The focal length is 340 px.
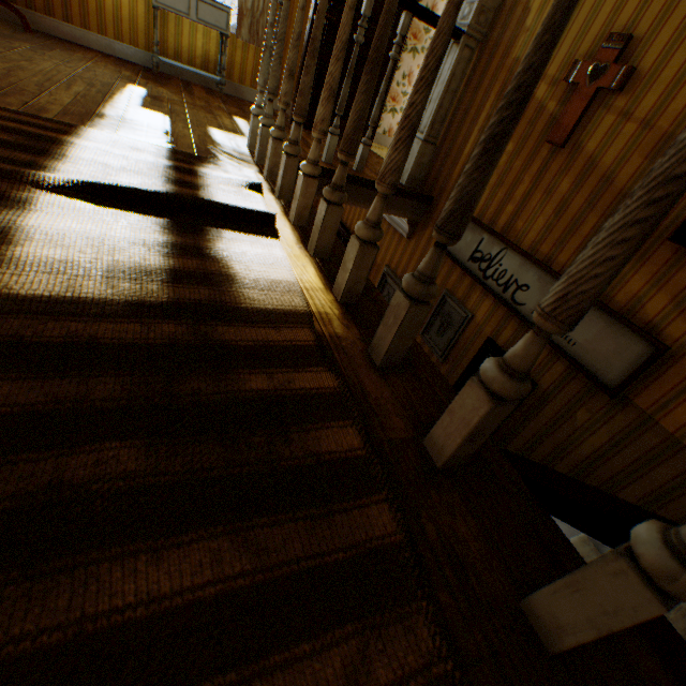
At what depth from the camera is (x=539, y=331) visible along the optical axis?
0.61m

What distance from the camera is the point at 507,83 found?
2.84m

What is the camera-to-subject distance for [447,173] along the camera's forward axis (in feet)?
11.3

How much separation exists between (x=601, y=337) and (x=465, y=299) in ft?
3.93

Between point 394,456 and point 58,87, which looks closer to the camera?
point 394,456

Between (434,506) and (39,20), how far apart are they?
6137 millimetres

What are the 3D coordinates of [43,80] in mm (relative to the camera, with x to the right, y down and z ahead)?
(-2023, -1770, 2316)

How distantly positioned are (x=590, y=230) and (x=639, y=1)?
4.35 ft

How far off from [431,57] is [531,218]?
2180mm

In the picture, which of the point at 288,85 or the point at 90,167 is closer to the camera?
the point at 90,167

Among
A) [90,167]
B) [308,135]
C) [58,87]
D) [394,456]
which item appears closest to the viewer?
[394,456]

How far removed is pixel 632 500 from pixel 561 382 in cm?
79

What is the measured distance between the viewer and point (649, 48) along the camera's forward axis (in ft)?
6.60

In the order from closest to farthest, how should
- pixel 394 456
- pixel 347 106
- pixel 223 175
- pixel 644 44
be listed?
pixel 394 456, pixel 223 175, pixel 644 44, pixel 347 106

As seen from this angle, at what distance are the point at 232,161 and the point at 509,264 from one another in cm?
221

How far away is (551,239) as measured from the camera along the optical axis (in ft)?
8.22

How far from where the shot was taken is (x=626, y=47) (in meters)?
2.11

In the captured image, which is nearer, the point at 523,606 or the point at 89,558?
the point at 89,558

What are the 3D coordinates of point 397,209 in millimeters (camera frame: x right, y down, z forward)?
(562, -1385, 3561)

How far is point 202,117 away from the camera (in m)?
3.04

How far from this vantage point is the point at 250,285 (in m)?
1.10

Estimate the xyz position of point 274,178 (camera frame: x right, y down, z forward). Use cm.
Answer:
(-43, -105, 218)

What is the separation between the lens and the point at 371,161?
4199 mm
